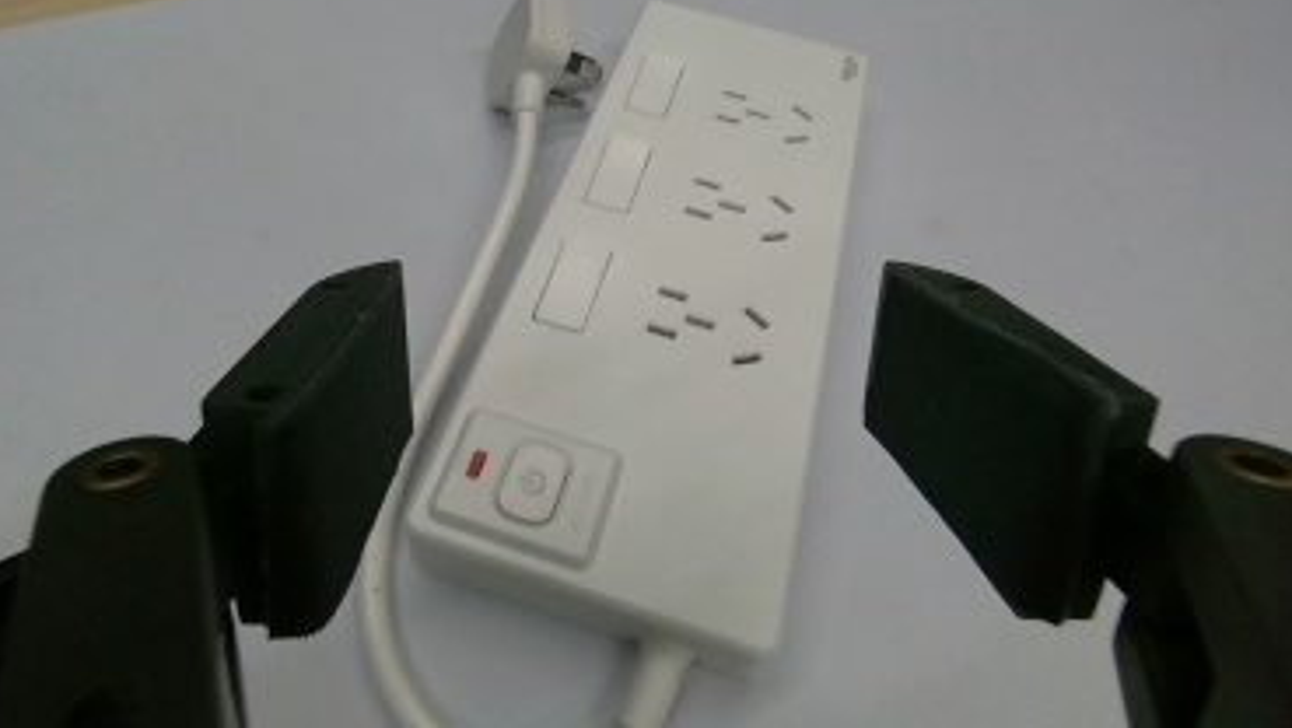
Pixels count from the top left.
Which is more compact in actual size, the button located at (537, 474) or the white power strip?
Answer:
The button.
What 3D move in camera directions (left/right, up/down, forward/back) takes the white power strip located at (610, 502) to the position of the button located at (537, 474)?
Answer:
Left: 0.017 m / up: 0.006 m / forward: 0.000 m.
From where the camera sits, is the button closer or farther than the white plug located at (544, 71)?
Answer:
Closer.
Which way does the white plug have to go in the picture to reach the white power strip? Up or down?
Answer:
Down.
